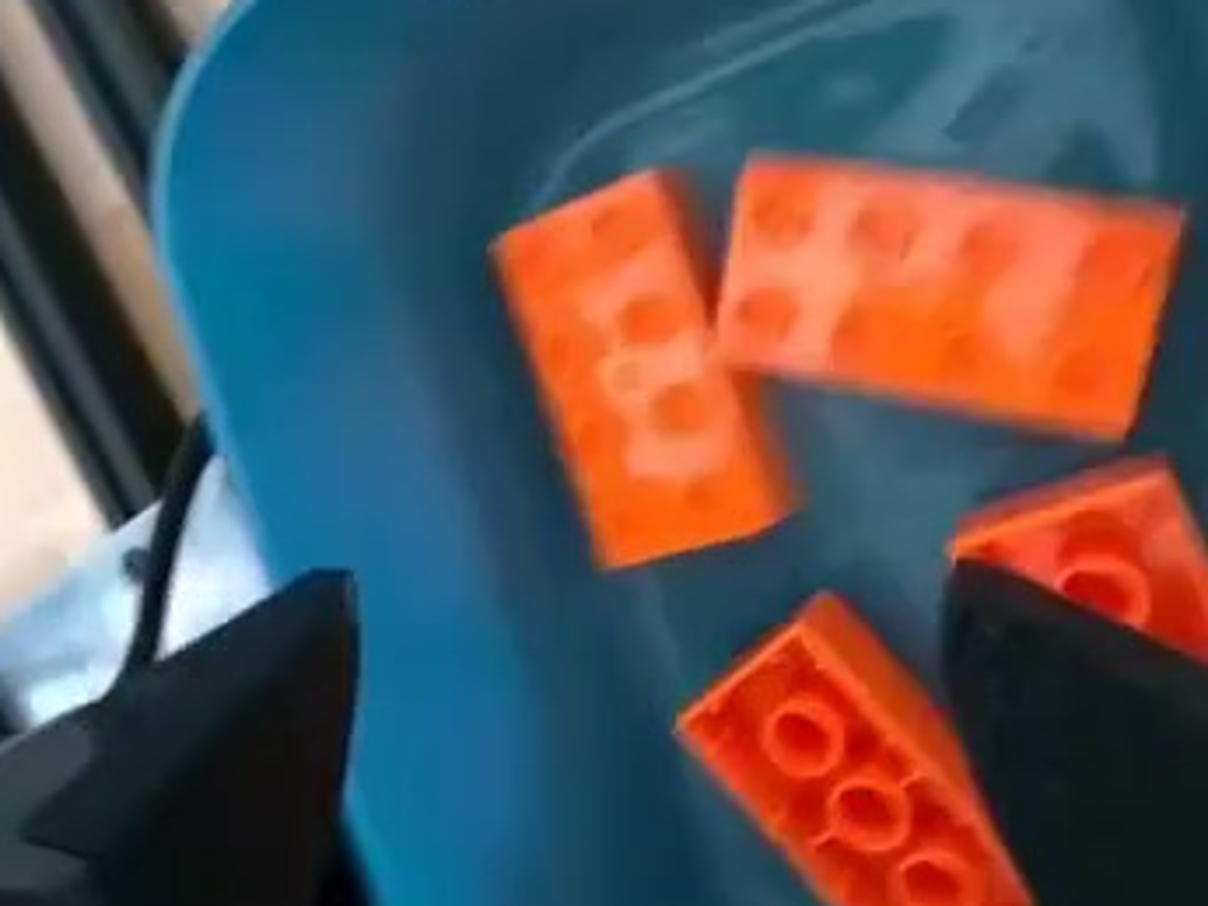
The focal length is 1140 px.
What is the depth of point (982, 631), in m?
0.095
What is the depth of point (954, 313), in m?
0.155
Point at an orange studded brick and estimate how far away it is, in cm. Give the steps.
Position in the image: (656, 418)
Edge pixels: (579, 200), (701, 542)
Span in the image = √((701 - 579)² + (542 - 200)²) = 363 px
Real span ≈ 6.3 cm
Distance = focal length × real span / span in the image = 1140 × 6.3 / 363 = 19.8 cm
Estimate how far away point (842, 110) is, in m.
0.192
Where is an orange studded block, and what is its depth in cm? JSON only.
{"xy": [821, 732], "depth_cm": 19.7}
